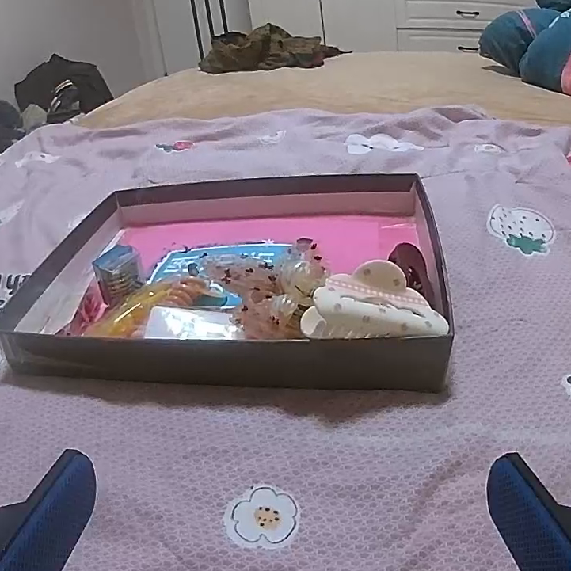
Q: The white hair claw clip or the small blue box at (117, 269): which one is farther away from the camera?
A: The more distant is the small blue box.
